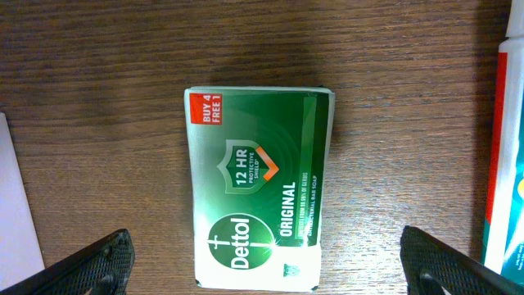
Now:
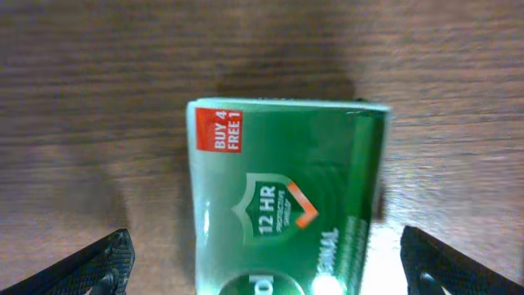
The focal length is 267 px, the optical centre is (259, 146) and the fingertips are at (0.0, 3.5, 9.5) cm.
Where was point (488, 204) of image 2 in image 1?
[436, 173]
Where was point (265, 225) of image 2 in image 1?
[241, 179]
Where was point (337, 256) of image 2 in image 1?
[296, 204]
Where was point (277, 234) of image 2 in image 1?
[249, 186]
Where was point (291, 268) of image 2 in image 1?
[261, 212]
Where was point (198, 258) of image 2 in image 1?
[195, 203]
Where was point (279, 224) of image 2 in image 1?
[251, 178]
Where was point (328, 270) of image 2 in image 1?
[290, 215]
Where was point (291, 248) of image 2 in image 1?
[261, 197]
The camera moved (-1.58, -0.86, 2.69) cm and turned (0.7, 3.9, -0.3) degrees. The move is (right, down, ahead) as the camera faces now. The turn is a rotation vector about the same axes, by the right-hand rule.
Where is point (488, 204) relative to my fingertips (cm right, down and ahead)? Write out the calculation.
In image 1: (436, 173)
Lens distortion: small
With the camera's turn undone = (436, 173) rotated by (-0.7, -3.9, 0.3) degrees = (411, 176)
Parallax in x = 411 − 488 = -77 px
Pixels from centre = 411 − 259 = 152 px
Depth = (focal length × move right − pixels from centre × move ahead) / parallax = (267 × (-1.58) − 152 × 2.69) / (-77) = (-421.86 − 408.88) / (-77) = -830.74 / (-77) = 10.8 cm
Right of the camera = (x − centre x) × depth / focal length = (488 − 259) × 10.8 / 267 = 9.3 cm
Down from the camera = (y − centre y) × depth / focal length = (204 − 146) × 10.8 / 267 = 2.3 cm
From the fingertips = (right, down, depth) − fingertips = (9.3, 2.3, 10.8) − (0.0, 3.5, 9.5) = (9.3, -1.2, 1.3) cm
If I closed now, would that point be between the fingertips? no
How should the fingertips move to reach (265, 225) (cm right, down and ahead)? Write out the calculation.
In image 1: (241, 179)
Lens distortion: small
With the camera's turn undone = (241, 179) rotated by (-0.7, -3.9, 0.3) degrees = (222, 182)
Parallax in x = 222 − 265 = -43 px
Pixels from centre = 222 − 259 = -37 px
Depth = (focal length × move right − pixels from centre × move ahead) / parallax = (267 × (-1.58) − (-37) × 2.69) / (-43) = (-421.86 − (-99.53)) / (-43) = -322.33 / (-43) = 7.5 cm
Right of the camera = (x − centre x) × depth / focal length = (265 − 259) × 7.5 / 267 = 0.2 cm
Down from the camera = (y − centre y) × depth / focal length = (225 − 146) × 7.5 / 267 = 2.2 cm
From the fingertips = (right, down, depth) − fingertips = (0.2, 2.2, 7.5) − (0.0, 3.5, 9.5) = (0.2, -1.3, -2.0) cm
If I closed now, would that point be between the fingertips? no
